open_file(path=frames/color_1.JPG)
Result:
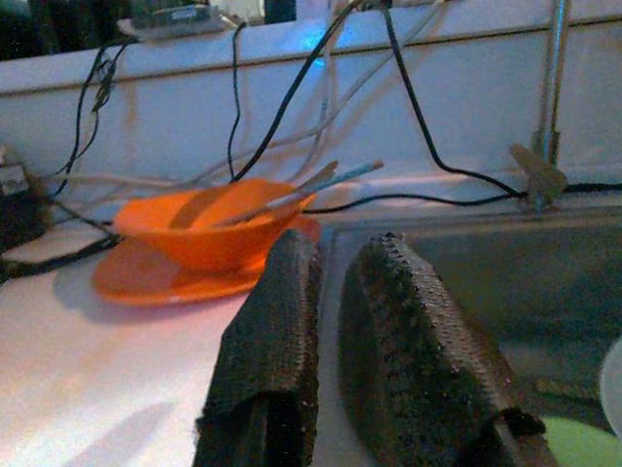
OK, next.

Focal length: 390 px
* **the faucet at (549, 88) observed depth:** 0.427m.
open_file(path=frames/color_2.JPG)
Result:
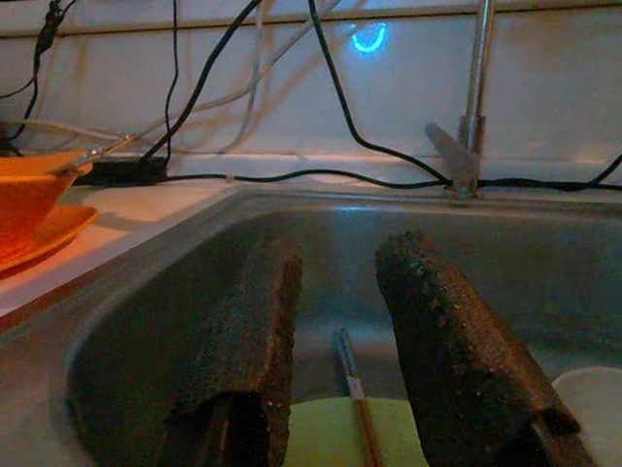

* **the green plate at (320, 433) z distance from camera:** 0.333m.
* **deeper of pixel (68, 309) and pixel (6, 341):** Pixel (68, 309).
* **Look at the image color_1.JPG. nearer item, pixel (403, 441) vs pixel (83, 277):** Pixel (403, 441).
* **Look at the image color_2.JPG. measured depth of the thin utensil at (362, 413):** 0.355m.
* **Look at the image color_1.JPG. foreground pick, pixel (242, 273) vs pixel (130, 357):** Pixel (130, 357).
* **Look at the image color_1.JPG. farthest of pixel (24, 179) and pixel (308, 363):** Pixel (24, 179).
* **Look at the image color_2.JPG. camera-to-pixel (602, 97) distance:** 0.438m.
